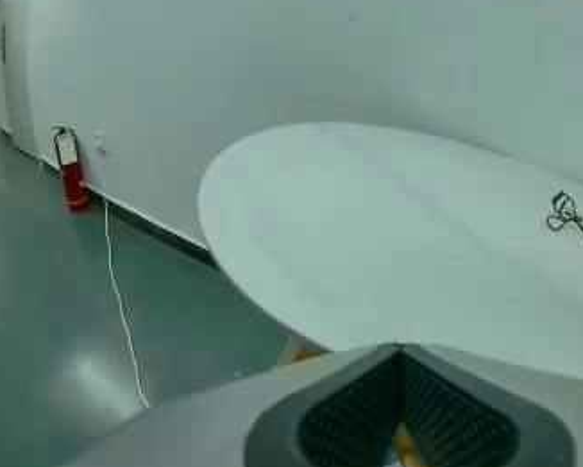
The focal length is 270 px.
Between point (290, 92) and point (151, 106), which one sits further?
point (151, 106)

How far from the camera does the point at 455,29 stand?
397 millimetres

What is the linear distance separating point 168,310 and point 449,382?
4.001 ft

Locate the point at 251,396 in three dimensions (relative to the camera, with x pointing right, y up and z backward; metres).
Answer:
(-0.014, -0.047, -0.076)

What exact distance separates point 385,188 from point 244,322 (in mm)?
943

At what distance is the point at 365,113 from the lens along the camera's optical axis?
1.953ft

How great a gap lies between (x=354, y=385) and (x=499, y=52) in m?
0.65

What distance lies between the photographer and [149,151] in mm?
1086

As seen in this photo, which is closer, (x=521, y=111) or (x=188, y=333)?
(x=521, y=111)

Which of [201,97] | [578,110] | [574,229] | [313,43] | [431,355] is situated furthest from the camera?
[201,97]

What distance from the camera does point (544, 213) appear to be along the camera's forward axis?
0.816ft

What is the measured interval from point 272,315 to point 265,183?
152mm

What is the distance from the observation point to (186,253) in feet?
4.29

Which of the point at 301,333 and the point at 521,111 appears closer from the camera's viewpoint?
the point at 301,333

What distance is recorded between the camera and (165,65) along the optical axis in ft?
2.76

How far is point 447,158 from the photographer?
0.39 metres

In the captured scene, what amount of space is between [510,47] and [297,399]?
0.67 meters

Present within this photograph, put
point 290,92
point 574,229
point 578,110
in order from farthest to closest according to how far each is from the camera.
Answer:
point 290,92 → point 578,110 → point 574,229

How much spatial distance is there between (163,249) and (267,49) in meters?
1.06

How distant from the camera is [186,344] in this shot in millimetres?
1021

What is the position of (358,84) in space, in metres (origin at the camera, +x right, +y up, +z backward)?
(0.138, 0.352, -0.570)

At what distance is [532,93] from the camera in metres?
0.37

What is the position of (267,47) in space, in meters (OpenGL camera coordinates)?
(-0.093, 0.475, -0.639)
